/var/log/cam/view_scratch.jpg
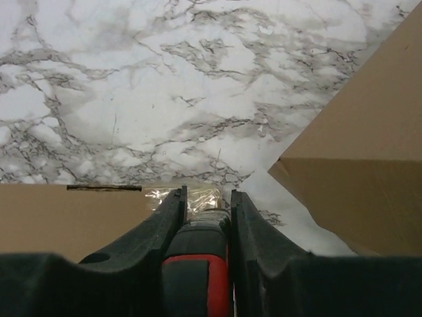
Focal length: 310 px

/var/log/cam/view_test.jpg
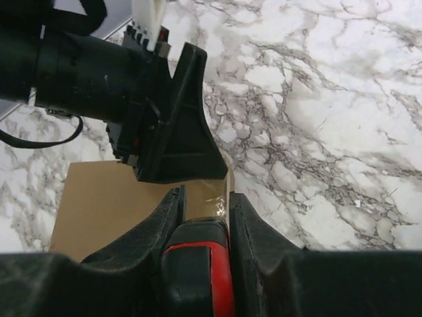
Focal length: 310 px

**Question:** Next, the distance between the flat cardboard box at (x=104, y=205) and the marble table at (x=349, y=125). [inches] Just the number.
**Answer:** 11

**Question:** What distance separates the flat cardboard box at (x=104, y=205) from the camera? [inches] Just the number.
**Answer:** 13

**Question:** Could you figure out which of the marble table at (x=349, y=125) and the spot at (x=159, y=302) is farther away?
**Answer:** marble table at (x=349, y=125)

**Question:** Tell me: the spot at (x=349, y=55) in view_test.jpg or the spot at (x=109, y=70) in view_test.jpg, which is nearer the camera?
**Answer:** spot at (x=109, y=70) in view_test.jpg

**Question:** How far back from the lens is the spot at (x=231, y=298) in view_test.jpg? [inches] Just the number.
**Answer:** 3

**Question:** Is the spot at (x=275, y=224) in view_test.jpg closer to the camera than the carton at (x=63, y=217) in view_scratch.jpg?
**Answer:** No

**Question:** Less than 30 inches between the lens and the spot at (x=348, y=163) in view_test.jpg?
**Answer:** Yes

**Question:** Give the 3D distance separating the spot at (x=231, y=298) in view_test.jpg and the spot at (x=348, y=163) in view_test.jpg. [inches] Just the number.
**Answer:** 12

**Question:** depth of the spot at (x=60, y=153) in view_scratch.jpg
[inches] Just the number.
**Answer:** 13

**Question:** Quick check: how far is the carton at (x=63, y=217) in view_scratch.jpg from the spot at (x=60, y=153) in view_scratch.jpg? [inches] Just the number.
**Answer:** 4

